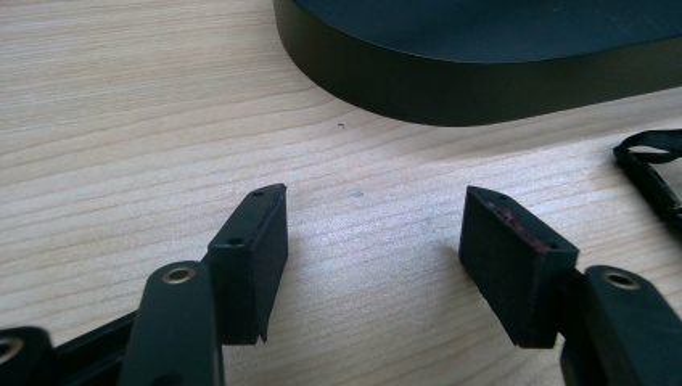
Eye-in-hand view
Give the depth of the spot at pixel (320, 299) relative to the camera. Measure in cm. 10.0 cm.
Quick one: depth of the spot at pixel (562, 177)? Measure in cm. 12.2 cm.
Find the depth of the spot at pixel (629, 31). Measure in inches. 6.3 in.
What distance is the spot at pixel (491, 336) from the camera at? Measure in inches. 3.8 in.
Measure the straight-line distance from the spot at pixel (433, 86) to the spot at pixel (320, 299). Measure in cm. 7.8 cm.
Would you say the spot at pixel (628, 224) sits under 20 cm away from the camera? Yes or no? Yes.
